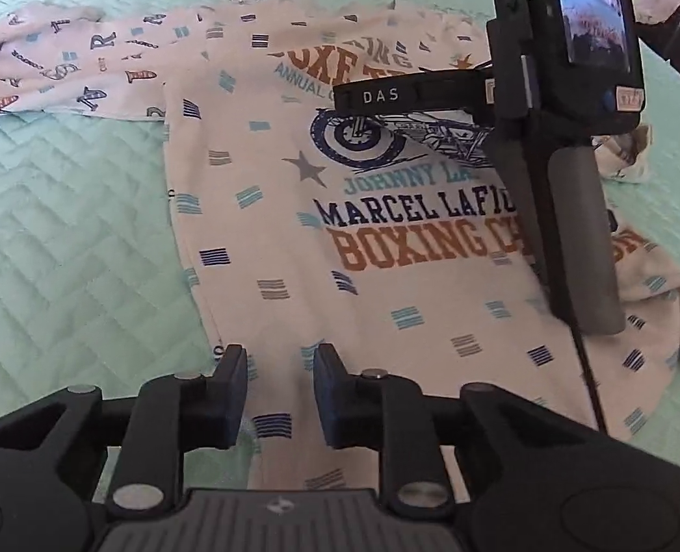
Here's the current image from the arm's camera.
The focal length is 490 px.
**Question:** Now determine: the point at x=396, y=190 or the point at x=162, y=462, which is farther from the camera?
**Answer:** I think the point at x=396, y=190.

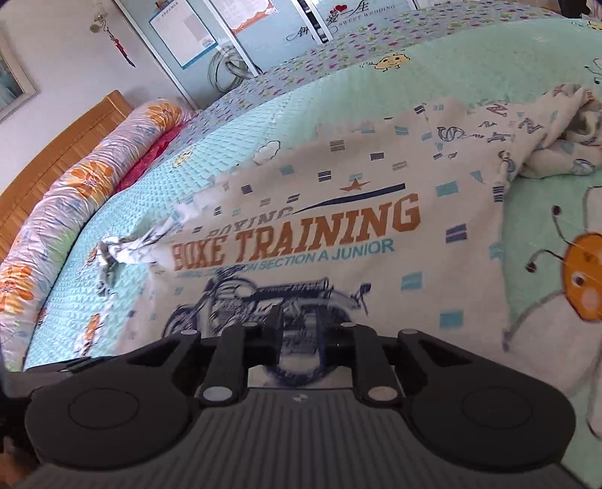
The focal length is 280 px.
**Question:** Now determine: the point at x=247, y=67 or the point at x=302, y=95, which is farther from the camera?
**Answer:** I think the point at x=247, y=67.

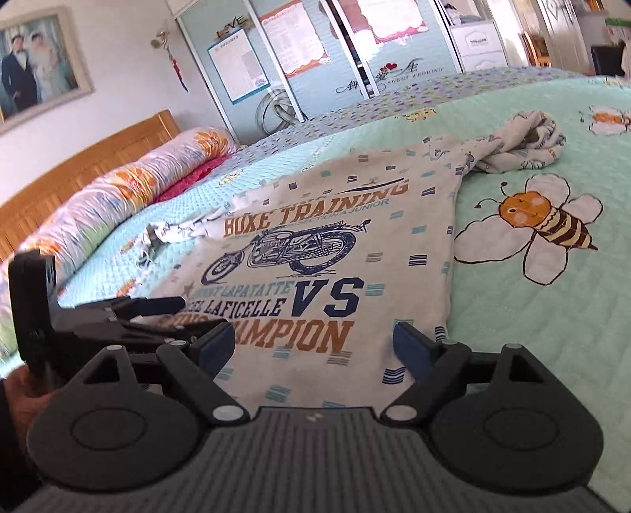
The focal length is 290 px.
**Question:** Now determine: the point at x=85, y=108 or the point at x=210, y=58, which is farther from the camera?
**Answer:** I think the point at x=210, y=58.

